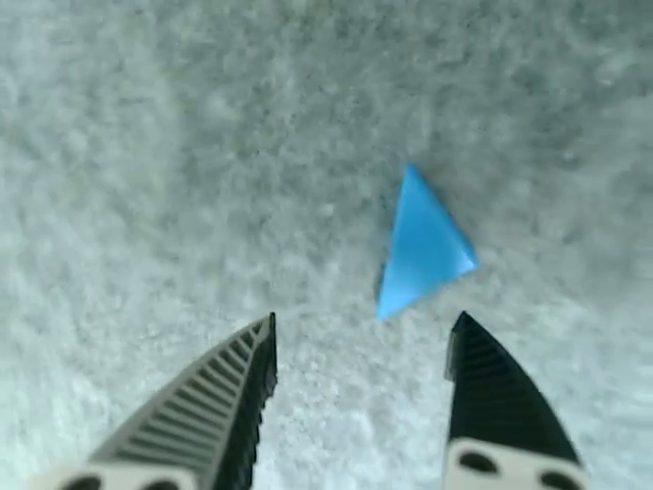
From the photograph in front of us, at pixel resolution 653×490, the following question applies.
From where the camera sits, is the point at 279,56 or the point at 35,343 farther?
the point at 35,343

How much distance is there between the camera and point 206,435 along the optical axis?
81mm

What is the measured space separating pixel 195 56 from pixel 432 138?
0.066 metres

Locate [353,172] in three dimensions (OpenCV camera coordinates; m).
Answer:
(0.010, -0.019, 0.127)

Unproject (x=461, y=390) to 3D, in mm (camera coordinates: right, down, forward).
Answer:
(28, 29, 89)

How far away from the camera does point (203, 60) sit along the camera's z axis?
124mm

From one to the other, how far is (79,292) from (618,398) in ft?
0.578

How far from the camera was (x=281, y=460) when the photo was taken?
17.0 centimetres

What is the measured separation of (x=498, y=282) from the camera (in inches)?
5.32

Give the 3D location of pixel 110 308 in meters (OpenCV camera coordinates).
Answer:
(-0.068, 0.022, 0.154)

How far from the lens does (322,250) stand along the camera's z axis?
0.137 metres

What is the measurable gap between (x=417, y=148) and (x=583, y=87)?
0.040 metres

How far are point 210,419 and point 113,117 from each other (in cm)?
9.2

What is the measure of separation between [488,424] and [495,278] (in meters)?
0.062

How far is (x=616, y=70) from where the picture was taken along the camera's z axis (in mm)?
109

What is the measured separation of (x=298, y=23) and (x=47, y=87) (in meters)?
0.075

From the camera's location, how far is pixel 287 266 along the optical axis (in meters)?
0.139

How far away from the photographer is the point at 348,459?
16.7cm

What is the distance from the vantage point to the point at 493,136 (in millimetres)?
117

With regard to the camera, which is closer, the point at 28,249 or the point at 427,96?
the point at 427,96
